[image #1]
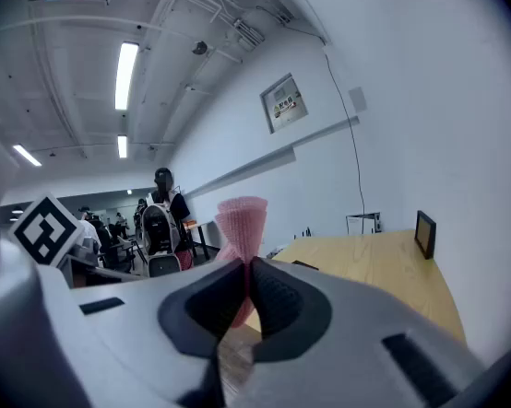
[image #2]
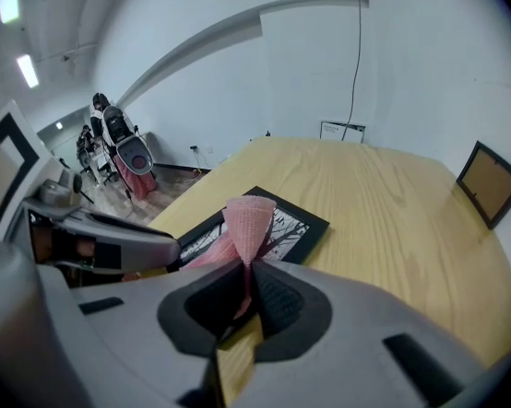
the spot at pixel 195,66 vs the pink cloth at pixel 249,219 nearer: pink cloth at pixel 249,219
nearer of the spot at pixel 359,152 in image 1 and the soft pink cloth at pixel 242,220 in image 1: soft pink cloth at pixel 242,220 in image 1
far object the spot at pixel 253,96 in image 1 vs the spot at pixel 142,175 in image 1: spot at pixel 142,175 in image 1
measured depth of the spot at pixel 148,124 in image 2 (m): 1.63
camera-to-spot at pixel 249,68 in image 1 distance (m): 1.38
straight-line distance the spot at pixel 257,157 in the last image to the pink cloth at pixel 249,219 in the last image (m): 0.23
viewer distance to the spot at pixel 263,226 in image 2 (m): 0.11
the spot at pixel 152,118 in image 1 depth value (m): 2.40
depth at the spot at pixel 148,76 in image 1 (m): 1.33
